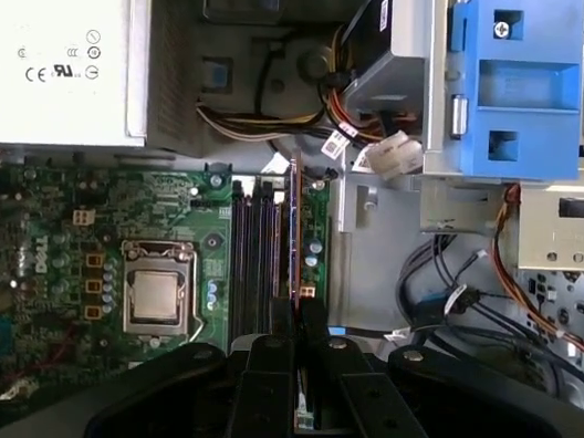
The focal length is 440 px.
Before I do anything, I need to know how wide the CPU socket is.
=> 5 cm
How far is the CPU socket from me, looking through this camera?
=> 31 cm
